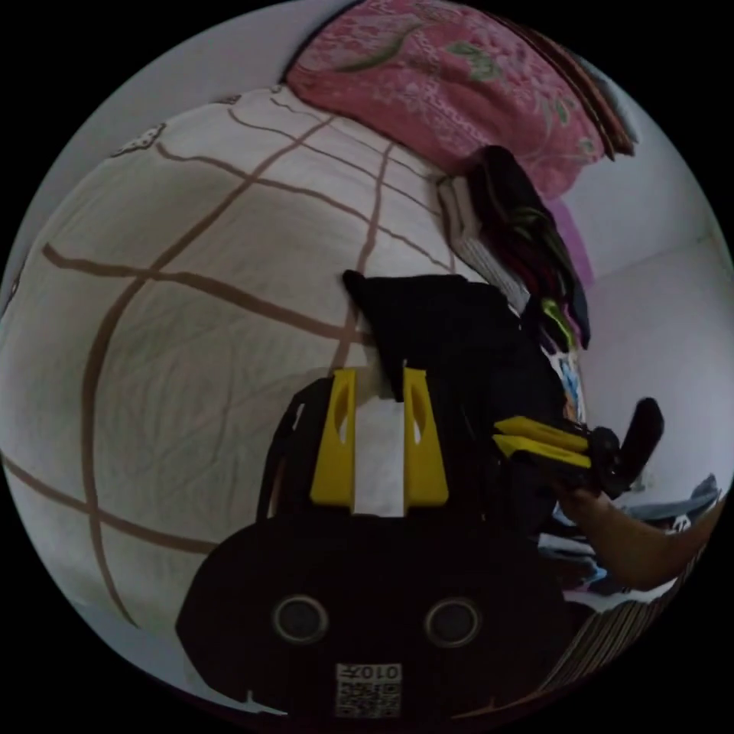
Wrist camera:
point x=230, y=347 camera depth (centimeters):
14.2
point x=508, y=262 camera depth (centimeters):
37.4
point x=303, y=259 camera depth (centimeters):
19.2
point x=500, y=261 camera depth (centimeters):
38.0
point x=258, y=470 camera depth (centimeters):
13.6
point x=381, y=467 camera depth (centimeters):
18.8
